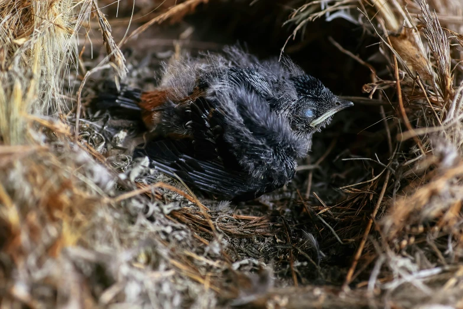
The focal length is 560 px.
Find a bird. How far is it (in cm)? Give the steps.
Location: (228, 120)
Edge pixels: (97, 108), (352, 104)
Apparent span = √((352 - 97)² + (108 - 104)²) = 255 px
True span ≈ 8.2 cm
Distance from the camera = focal length · true span / apparent span = 560 · 8.2 / 255 = 18.0 cm
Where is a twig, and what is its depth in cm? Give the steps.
Location: (365, 234)
Edge pixels: (344, 288), (389, 171)
Apparent span = √((389 - 344)² + (288 - 171)²) = 125 px
True span ≈ 3.4 cm
Distance from the camera = focal length · true span / apparent span = 560 · 3.4 / 125 = 15.2 cm
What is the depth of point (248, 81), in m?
0.18
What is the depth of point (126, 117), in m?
0.20
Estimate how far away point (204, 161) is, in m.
0.18
